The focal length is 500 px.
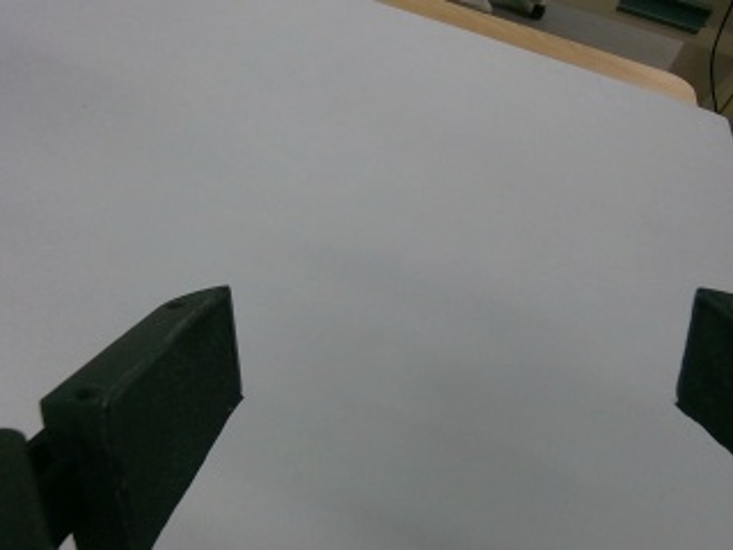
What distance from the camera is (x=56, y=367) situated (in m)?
0.171

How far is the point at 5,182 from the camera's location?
22.3cm

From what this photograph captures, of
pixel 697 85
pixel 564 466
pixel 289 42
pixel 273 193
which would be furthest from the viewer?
pixel 697 85

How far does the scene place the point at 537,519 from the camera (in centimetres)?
15.1

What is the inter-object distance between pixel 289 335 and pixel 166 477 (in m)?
0.113

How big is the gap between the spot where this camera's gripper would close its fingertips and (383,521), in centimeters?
7.8

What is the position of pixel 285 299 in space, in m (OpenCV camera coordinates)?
(-0.031, 0.009, 0.197)

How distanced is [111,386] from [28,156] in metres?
0.216

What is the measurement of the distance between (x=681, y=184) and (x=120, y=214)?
0.293 meters

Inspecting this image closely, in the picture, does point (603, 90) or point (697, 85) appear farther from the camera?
point (697, 85)

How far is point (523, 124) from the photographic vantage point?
295mm

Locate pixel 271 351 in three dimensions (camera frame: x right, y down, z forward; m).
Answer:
(-0.033, 0.027, 0.182)

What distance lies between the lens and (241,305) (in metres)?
0.193

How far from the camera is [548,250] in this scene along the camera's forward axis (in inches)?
8.99

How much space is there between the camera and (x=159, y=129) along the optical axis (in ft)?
0.839

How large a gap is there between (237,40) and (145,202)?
0.154 metres

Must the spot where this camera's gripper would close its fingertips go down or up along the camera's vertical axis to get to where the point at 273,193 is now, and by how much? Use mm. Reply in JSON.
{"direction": "up", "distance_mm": 44}

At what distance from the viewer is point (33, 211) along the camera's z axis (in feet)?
0.701

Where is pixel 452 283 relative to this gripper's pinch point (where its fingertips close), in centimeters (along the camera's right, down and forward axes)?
(1.7, -0.3, 10.0)

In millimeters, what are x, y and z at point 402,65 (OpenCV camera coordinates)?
(24, -138, 325)

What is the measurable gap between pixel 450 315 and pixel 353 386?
0.050 m

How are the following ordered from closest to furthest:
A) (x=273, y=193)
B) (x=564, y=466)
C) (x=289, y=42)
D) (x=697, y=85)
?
(x=564, y=466)
(x=273, y=193)
(x=289, y=42)
(x=697, y=85)

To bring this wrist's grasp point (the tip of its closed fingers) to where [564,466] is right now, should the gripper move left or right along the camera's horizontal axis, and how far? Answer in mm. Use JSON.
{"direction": "right", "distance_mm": 48}

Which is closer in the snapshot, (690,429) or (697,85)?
(690,429)

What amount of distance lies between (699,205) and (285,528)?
267mm

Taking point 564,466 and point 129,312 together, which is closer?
point 564,466

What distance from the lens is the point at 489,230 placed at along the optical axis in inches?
9.19
